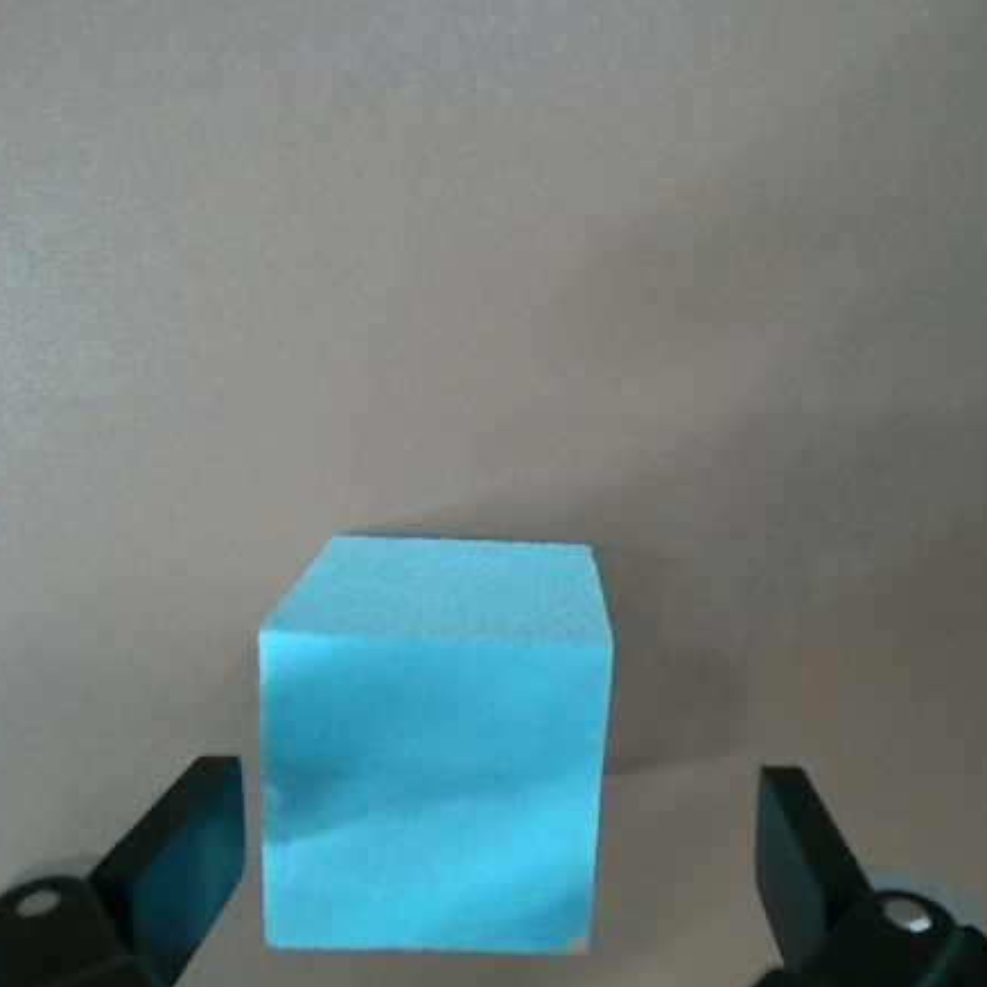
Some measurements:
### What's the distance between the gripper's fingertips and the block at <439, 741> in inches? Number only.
1.1

